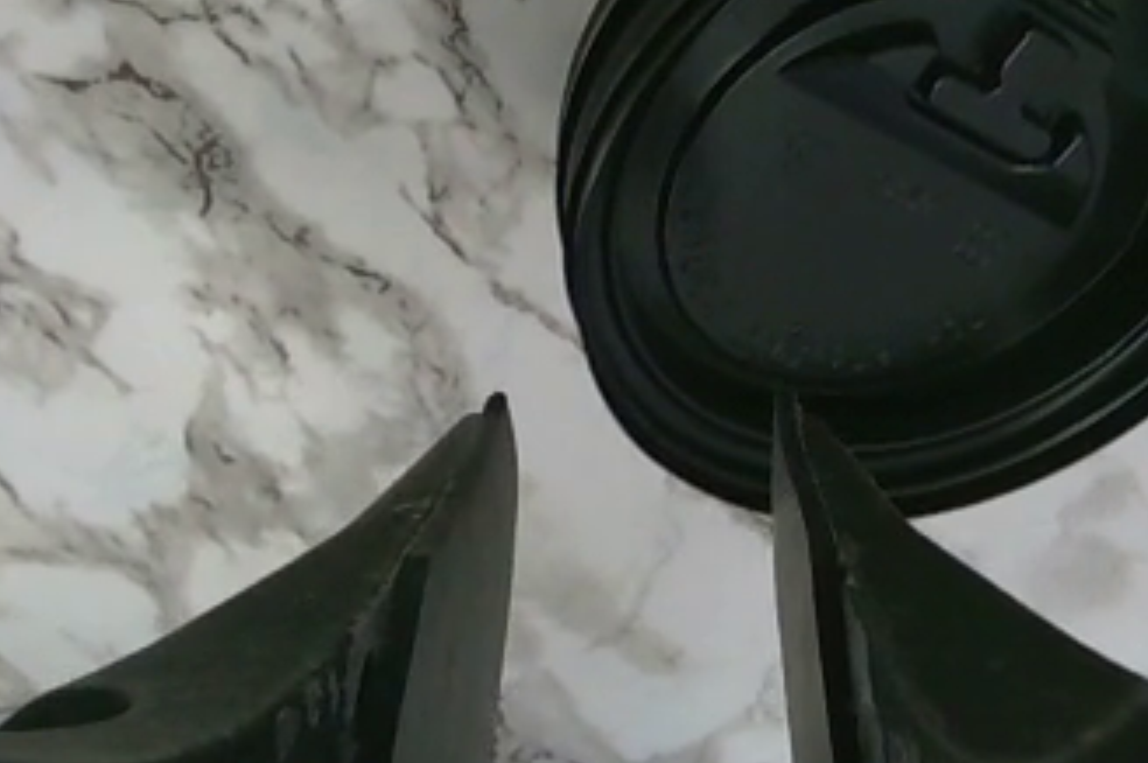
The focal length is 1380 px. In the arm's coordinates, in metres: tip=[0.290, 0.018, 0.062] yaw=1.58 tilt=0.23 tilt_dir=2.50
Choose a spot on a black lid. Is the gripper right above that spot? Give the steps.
Black lid: at (953, 106)
Where the gripper would land: (625, 351)
Error right in the picture ≈ 0.040 m
Error up in the picture ≈ 0.022 m
Picture right, in the arm's axes = (cos(yaw), sin(yaw)) = (cos(1.58), sin(1.58)) = (-0.009, 1.000)
Picture up, in the arm's axes = (-sin(yaw), cos(yaw)) = (-1.000, -0.009)
Move = error right · picture right + error up · picture up = 0.040 · (-0.009, 1.000) + 0.022 · (-1.000, -0.009) = (-0.022, 0.040) m
Goal = tip + move = (0.290, 0.018) + (-0.022, 0.040) = (0.268, 0.058) m
Length of the move = √((-0.022)² + 0.040²) = 0.046 m
Lined up (within 0.02 m)? 0.046 ≥ 0.02, so no
